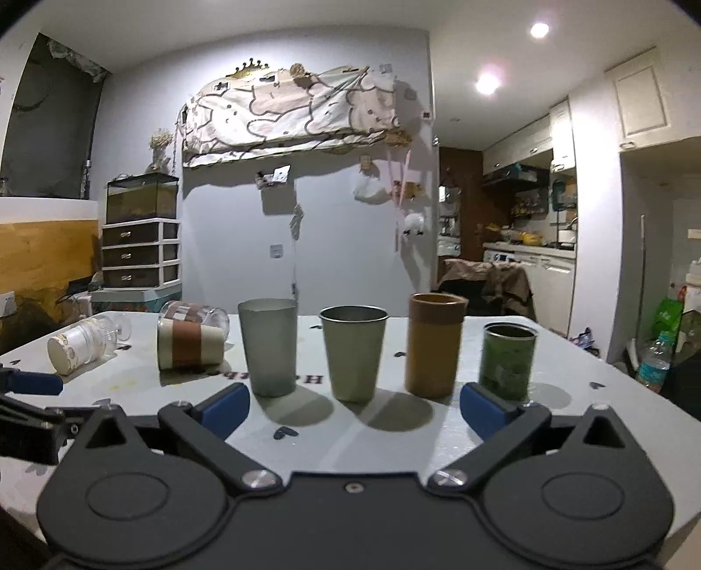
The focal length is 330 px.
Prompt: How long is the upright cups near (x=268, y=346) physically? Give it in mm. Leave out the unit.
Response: 125

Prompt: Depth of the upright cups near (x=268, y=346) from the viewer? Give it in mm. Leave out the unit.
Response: 365

